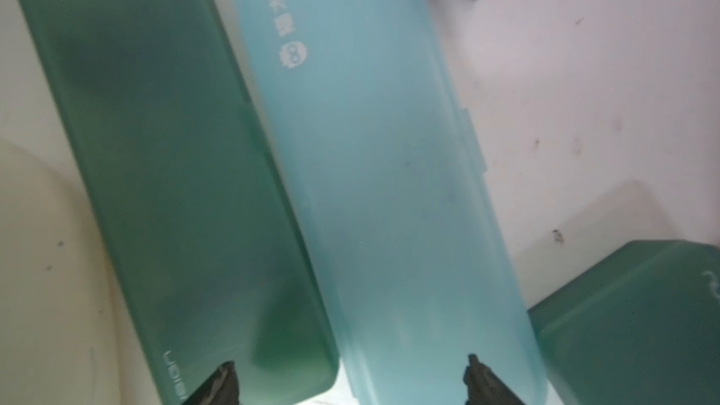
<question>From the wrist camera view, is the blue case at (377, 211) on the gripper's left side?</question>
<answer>no</answer>
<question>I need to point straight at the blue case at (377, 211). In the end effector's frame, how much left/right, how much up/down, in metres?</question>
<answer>Right 0.012 m, then up 0.039 m.</answer>
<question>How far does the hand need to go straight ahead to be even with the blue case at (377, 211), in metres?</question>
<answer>Approx. 0.040 m.</answer>
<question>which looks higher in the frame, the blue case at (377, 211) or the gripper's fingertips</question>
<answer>The blue case at (377, 211).</answer>
